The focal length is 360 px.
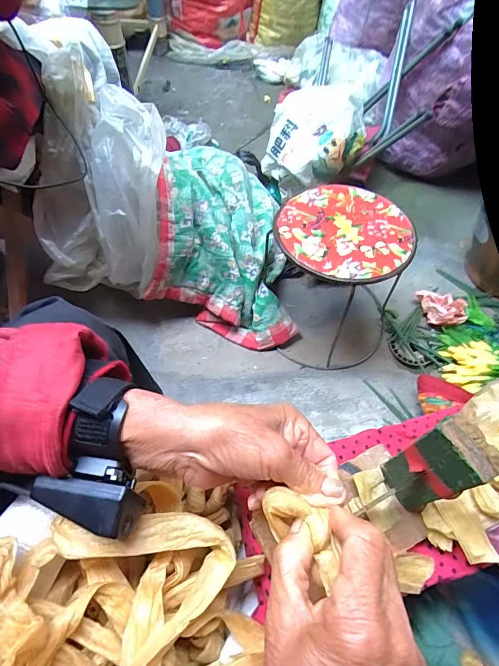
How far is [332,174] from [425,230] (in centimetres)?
36.1

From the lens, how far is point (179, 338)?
0.937 meters

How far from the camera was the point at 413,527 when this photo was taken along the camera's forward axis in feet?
0.962

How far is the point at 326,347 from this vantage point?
3.010 feet

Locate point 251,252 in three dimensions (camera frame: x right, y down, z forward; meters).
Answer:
(0.006, -0.188, 0.839)

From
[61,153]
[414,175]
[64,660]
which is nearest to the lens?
[64,660]

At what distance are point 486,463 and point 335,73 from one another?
55.93 inches

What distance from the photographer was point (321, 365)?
895mm

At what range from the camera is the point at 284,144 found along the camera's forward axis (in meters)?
1.028

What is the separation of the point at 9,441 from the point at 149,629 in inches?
6.33

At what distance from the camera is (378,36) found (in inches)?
48.61

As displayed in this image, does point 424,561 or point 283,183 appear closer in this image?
point 424,561

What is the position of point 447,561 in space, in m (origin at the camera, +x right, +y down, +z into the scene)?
(0.161, 0.186, 0.294)

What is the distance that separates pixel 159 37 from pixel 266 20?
452 millimetres

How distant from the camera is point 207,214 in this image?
31.93 inches

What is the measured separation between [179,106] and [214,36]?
334mm

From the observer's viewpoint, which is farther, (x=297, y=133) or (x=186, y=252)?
(x=297, y=133)

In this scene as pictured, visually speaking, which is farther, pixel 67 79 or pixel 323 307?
pixel 323 307

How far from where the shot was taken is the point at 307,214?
757 millimetres

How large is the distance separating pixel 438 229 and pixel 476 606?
3.398 ft

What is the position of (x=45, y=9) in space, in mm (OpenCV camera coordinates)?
(-474, -753, 842)

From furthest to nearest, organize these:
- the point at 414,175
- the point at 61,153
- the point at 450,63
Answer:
the point at 414,175, the point at 450,63, the point at 61,153

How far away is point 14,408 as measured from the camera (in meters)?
0.224
